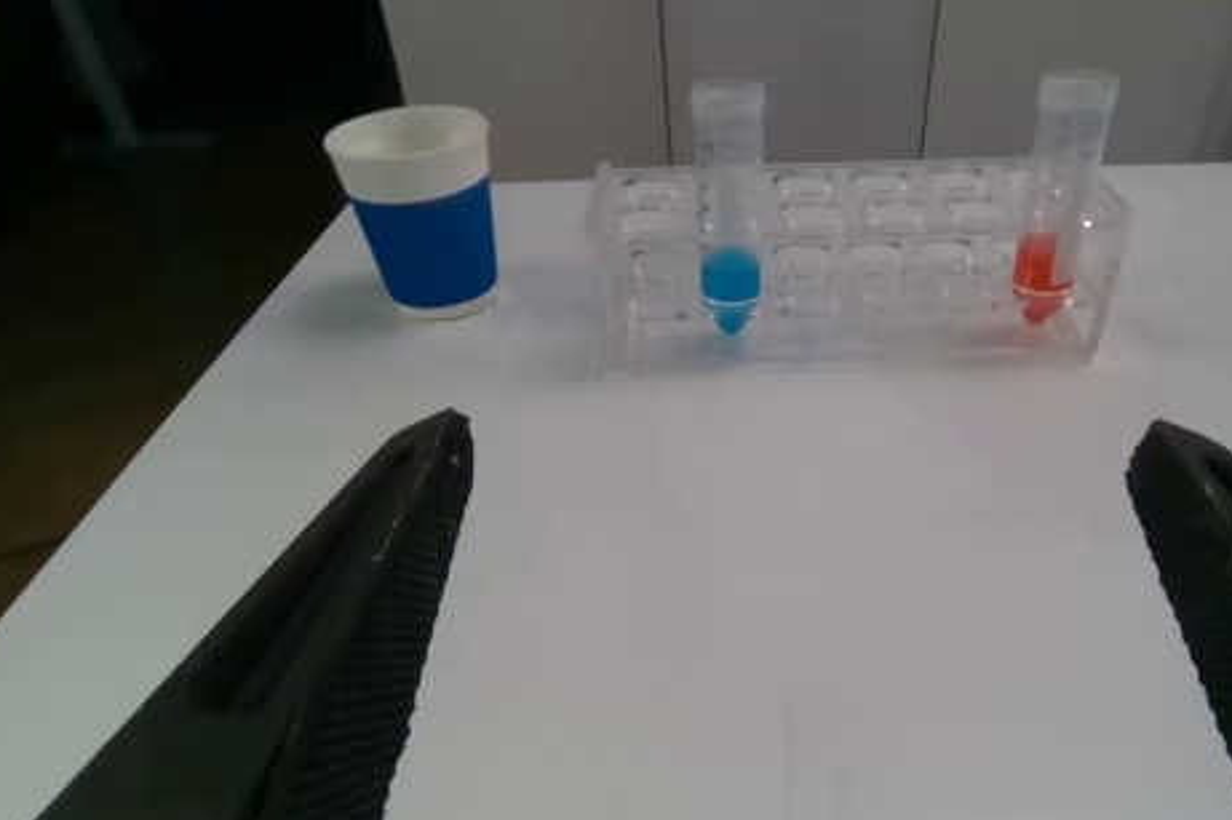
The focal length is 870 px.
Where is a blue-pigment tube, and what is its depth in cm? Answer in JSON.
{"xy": [728, 239], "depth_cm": 39.0}
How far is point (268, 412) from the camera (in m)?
0.40
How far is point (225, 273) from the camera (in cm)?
222.7
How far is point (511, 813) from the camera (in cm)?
24.6
